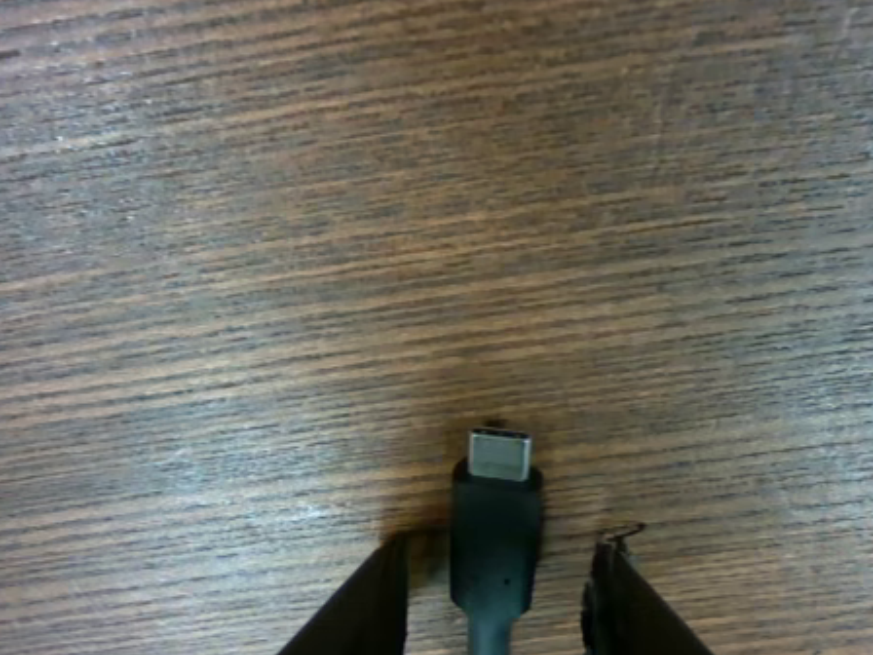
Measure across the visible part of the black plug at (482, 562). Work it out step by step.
Physical size: about 1.2 cm
Endpoints: (451, 562), (536, 562)
Size in pixels = 536 - 451 = 85 px
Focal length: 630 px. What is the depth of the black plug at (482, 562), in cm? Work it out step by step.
Distance from the camera = focal length * physical size / size in pixels = 630 * 1.2 / 85 = 8.9 cm
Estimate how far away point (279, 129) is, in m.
0.071
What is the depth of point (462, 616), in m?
0.100
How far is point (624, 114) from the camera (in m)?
0.071
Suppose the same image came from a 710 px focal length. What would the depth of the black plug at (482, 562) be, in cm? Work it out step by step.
Distance from the camera = focal length * physical size / size in pixels = 710 * 1.2 / 85 = 10.0 cm
